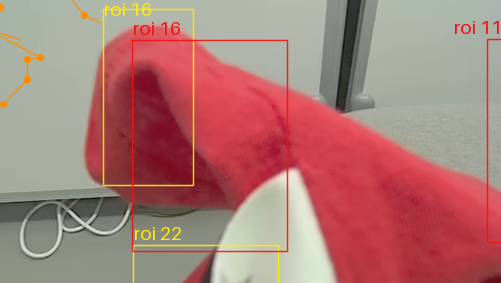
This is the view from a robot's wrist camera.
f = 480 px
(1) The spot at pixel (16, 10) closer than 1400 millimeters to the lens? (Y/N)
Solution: Y.
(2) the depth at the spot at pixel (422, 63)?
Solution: 772 millimeters.
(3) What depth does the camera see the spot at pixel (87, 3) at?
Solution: 692 millimeters.
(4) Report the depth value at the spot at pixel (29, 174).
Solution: 821 millimeters.
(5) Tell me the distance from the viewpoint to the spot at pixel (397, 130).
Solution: 453 millimeters.
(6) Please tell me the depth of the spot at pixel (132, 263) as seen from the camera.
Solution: 789 millimeters.
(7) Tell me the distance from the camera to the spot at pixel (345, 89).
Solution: 799 millimeters.
